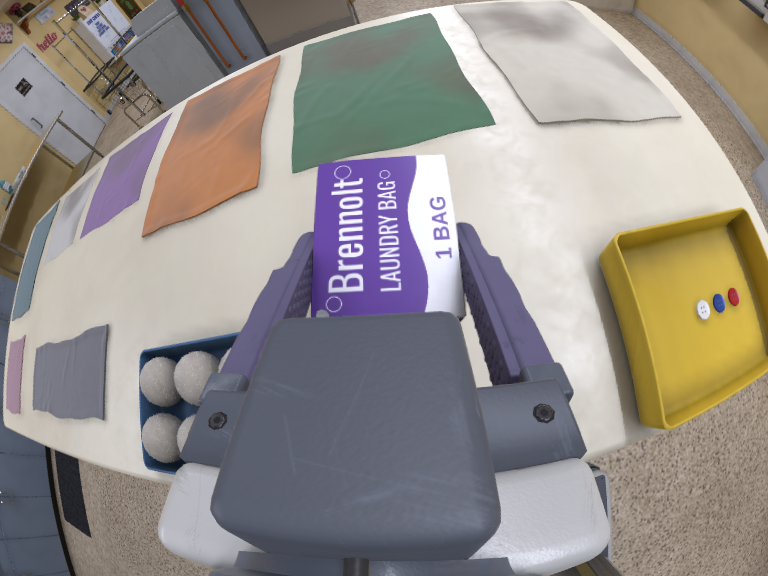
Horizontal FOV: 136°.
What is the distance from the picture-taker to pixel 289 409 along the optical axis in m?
0.04

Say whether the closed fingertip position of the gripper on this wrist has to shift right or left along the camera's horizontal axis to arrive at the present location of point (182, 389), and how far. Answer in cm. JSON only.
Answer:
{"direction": "left", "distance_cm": 22.4}

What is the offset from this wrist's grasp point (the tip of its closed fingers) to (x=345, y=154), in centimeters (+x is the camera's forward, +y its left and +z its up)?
(26.3, 5.6, 16.4)

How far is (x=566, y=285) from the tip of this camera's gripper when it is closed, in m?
0.24

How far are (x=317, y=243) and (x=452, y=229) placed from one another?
2.44 inches

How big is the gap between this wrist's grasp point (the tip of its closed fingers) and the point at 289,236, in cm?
27.3

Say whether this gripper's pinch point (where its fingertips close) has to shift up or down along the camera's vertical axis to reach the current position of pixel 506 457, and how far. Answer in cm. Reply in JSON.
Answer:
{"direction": "down", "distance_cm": 5.4}

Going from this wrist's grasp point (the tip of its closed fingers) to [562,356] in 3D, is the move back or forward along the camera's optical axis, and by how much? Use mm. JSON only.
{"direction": "forward", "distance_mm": 120}

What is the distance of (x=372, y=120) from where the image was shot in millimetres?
444

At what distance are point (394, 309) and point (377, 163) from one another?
0.08 meters

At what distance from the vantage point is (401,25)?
0.54 metres

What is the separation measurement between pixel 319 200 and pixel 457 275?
0.07 m

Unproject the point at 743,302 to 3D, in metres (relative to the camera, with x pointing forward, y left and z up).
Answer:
(0.231, -0.464, -0.019)

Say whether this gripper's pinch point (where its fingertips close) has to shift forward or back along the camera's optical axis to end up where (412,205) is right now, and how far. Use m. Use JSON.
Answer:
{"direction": "back", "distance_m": 0.019}

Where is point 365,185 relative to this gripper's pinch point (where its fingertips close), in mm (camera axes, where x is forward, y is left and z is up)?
(-14, 10, 26)

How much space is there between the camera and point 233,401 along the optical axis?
0.209 ft

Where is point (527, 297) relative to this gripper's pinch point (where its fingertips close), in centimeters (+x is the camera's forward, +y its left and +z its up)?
(14.7, -14.8, -3.4)

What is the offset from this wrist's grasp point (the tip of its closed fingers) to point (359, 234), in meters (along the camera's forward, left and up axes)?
(-0.021, 0.012, 0.000)

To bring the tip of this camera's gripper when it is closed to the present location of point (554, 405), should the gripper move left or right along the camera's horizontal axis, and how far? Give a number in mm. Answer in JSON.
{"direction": "right", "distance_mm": 33}

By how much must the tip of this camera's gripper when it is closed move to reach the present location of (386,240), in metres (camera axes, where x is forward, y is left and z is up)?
(-0.023, 0.000, -0.003)
